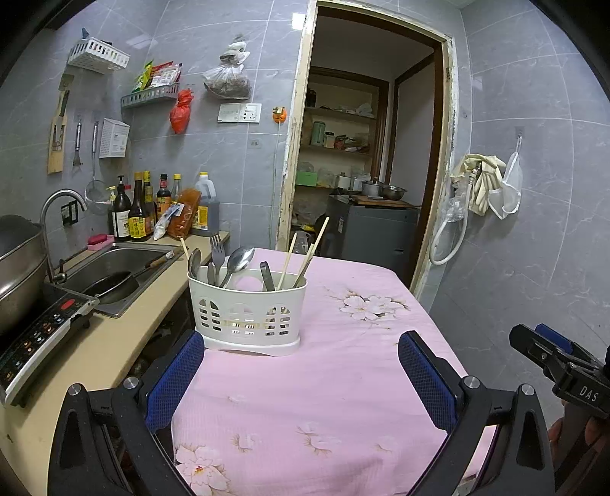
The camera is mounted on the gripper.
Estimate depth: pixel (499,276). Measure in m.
0.680 meters
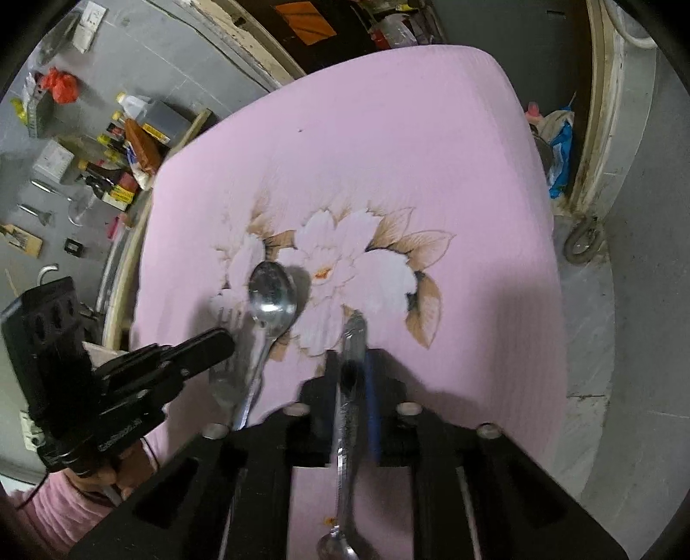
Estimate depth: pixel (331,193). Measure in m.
0.167 meters
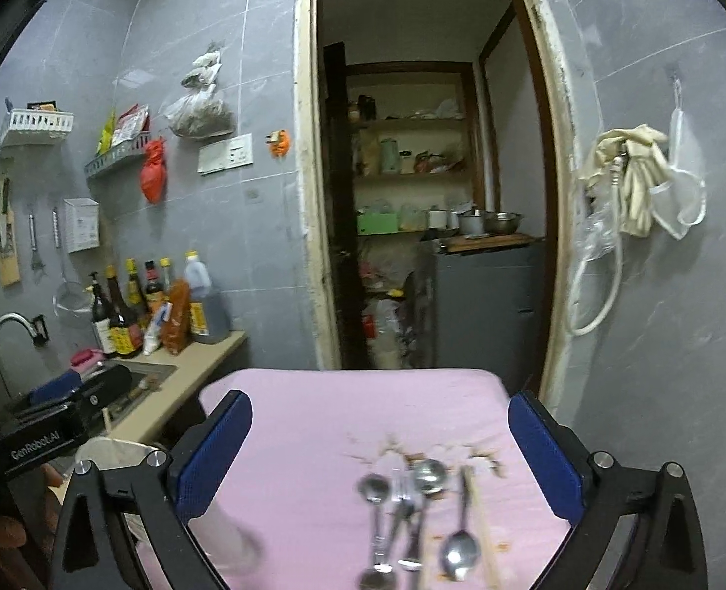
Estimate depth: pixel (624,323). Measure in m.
0.593 meters
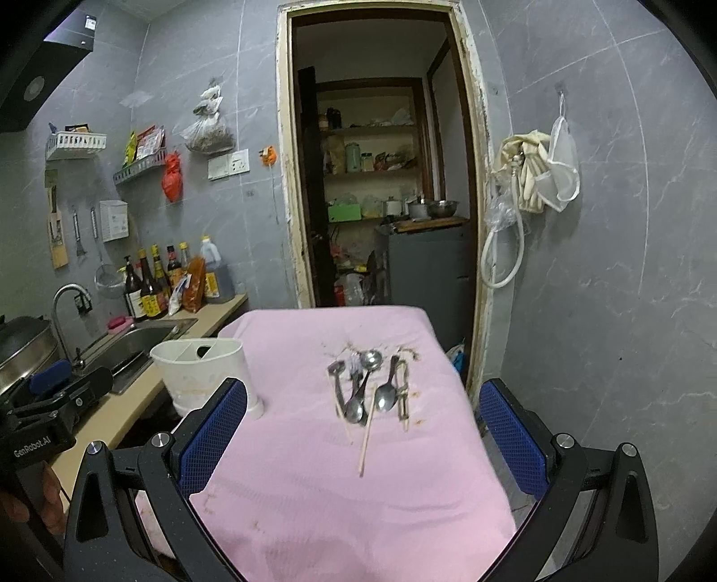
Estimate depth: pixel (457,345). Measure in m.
1.400 meters
